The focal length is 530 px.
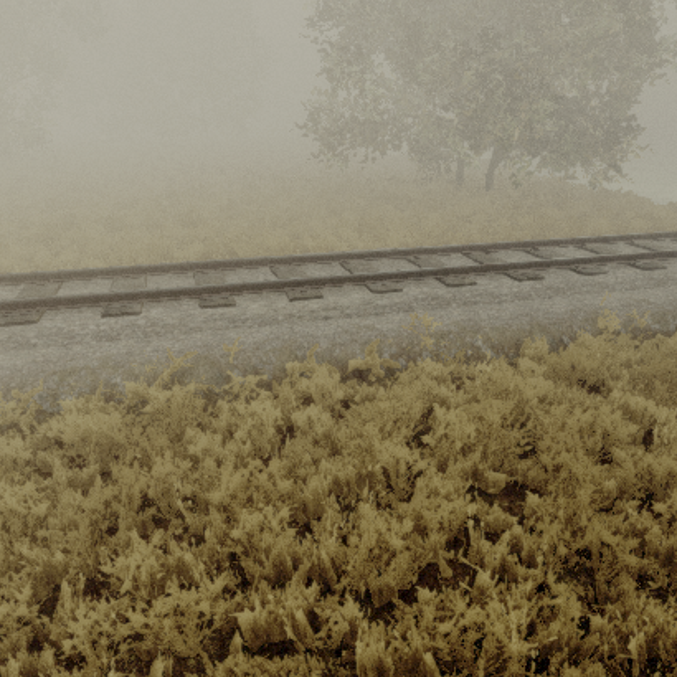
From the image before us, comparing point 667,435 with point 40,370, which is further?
point 40,370

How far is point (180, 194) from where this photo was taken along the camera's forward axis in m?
20.2

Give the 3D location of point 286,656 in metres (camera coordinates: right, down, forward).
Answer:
(-0.36, 2.19, 3.44)

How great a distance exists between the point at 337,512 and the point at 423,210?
15131mm

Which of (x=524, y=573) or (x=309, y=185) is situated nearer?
(x=524, y=573)

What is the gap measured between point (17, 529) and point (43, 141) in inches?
1254

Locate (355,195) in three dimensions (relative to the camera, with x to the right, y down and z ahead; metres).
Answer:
(0.72, -5.50, 21.36)

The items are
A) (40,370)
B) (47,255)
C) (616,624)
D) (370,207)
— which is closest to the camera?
(616,624)

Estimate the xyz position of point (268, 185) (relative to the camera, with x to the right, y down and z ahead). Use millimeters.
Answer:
(-2867, -6209, 22695)

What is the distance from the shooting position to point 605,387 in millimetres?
7197

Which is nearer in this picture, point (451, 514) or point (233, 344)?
point (451, 514)

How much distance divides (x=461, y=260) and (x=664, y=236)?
5495 millimetres

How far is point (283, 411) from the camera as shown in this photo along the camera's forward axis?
20.2 feet

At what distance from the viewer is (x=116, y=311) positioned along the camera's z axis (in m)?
7.99

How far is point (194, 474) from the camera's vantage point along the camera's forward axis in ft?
16.0

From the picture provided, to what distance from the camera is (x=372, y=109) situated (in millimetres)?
20050

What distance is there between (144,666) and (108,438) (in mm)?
2575

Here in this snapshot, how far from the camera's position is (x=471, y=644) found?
11.0 ft

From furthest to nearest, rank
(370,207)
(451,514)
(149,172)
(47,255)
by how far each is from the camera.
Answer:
(149,172) > (370,207) > (47,255) > (451,514)

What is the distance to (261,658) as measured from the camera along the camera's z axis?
3.44 metres

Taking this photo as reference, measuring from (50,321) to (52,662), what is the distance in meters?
5.52
